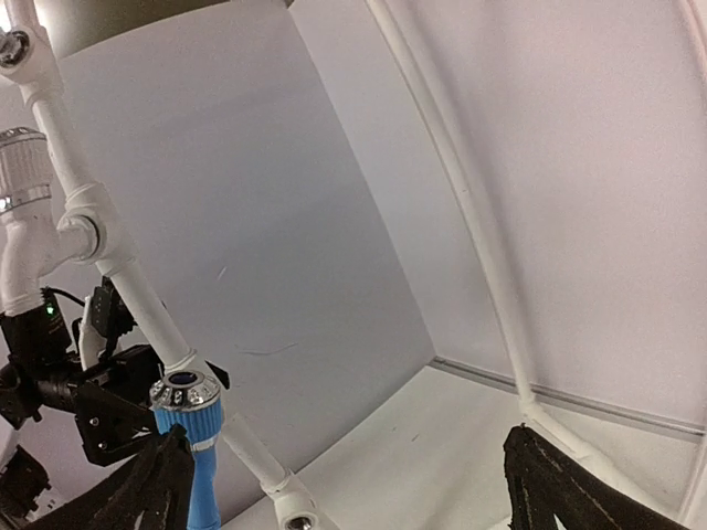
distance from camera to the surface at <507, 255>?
61.7 centimeters.
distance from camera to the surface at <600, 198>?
42.9 centimeters.
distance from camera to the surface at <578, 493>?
6.0 centimeters.
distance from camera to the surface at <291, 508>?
29.9 centimeters.
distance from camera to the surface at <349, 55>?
65.8 centimeters.
